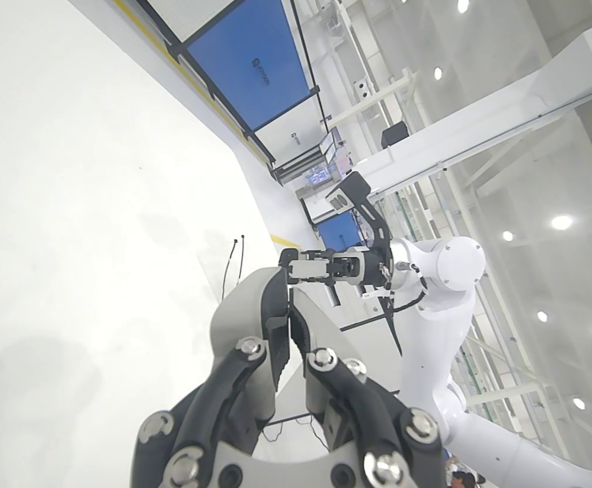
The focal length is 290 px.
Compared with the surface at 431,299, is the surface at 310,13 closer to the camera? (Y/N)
N
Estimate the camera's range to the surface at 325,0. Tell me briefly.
It's about 4.62 meters away.
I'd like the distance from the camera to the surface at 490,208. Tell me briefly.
It's roughly 4.28 meters from the lens.
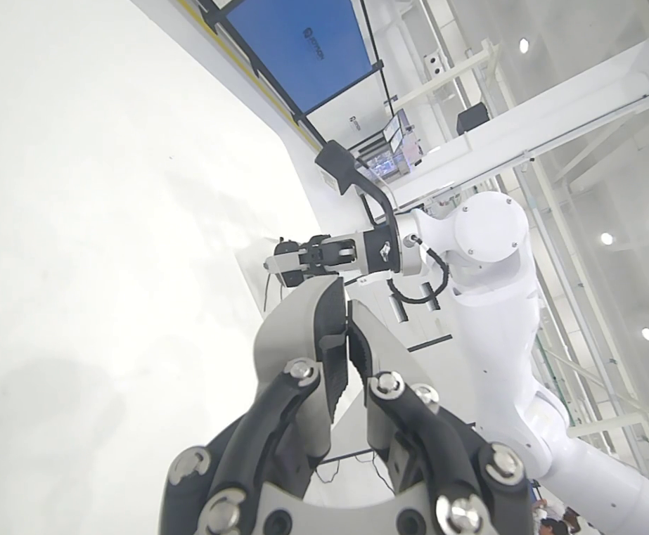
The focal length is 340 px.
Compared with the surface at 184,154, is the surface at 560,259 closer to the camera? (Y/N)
N
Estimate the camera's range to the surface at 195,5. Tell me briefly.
It's about 2.02 meters away.
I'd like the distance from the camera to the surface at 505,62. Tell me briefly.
It's roughly 4.36 meters from the lens.
